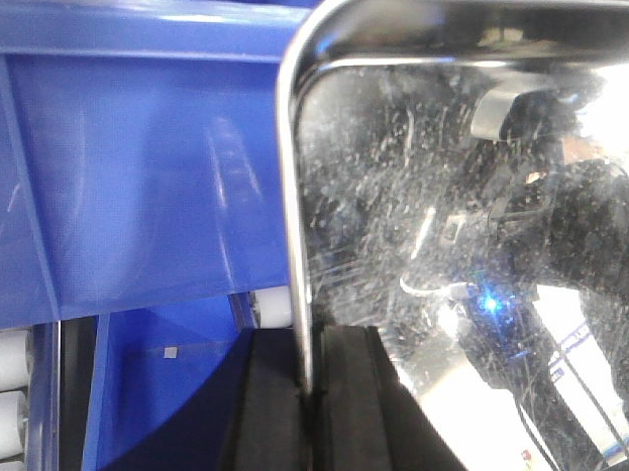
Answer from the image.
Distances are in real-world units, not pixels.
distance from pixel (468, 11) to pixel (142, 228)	7 inches
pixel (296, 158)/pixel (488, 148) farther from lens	pixel (488, 148)
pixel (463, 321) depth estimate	7 inches
